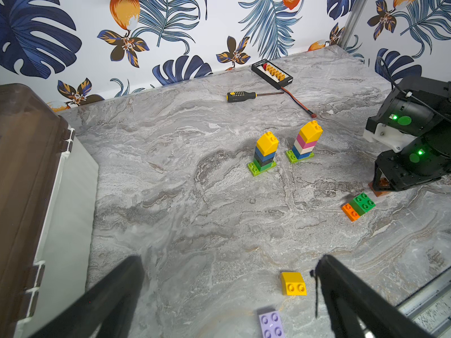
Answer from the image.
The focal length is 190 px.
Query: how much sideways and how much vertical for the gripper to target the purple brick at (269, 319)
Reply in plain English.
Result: The horizontal and vertical correction to target the purple brick at (269, 319) is 5.9 cm right and 24.4 cm down.
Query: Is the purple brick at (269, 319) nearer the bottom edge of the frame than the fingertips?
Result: Yes.
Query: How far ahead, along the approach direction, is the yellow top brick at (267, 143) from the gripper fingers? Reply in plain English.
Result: The forward distance from the fingertips along the tool axis to the yellow top brick at (267, 143) is 30.0 cm.
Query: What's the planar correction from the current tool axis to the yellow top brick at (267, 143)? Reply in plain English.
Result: To line the gripper up with the yellow top brick at (267, 143) in its own frame, it should move 7.6 cm right and 5.9 cm down.
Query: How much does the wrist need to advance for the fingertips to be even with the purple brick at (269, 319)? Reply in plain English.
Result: Only counting the approach direction, the purple brick at (269, 319) is forward of the fingertip plane by 9.1 cm.
